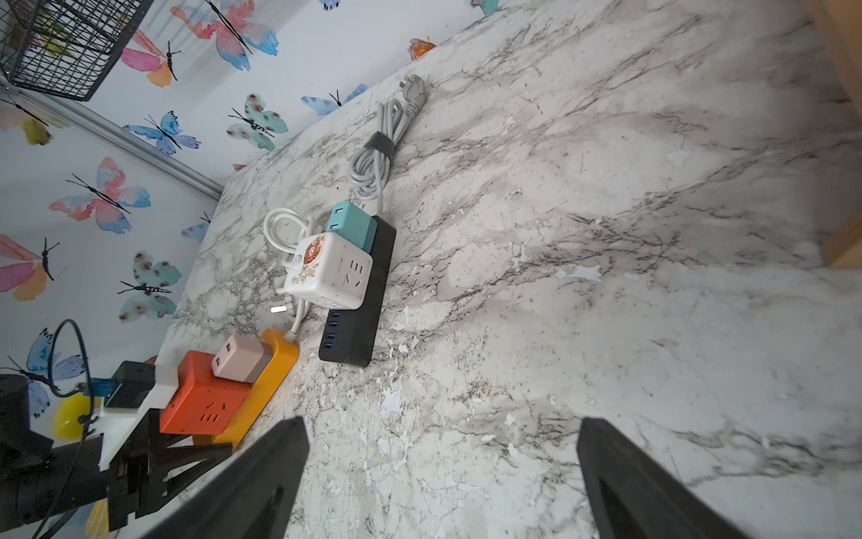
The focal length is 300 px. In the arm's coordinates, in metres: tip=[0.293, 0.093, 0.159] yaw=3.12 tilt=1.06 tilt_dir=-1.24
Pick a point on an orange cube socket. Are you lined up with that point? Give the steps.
Orange cube socket: at (208, 399)
Spot straight below the gripper: (548, 442)
Error right in the image ≈ -0.339 m
Error up in the image ≈ 0.034 m
Image right, in the arm's axes = (cos(yaw), sin(yaw)) = (cos(3.12), sin(3.12)) = (-1.000, 0.022)
Image up, in the arm's axes = (-sin(yaw), cos(yaw)) = (-0.022, -1.000)
Move = error right × image right + error up × image up = -0.339 × (-1.000, 0.022) + 0.034 × (-0.022, -1.000) = (0.338, -0.041) m
Target = tip + move = (0.293, 0.093) + (0.338, -0.041) = (0.631, 0.052) m
Distance to move = √(0.338² + (-0.041)²) = 0.340 m
Lined up (within 0.02 m)? 0.340 ≥ 0.02, so no
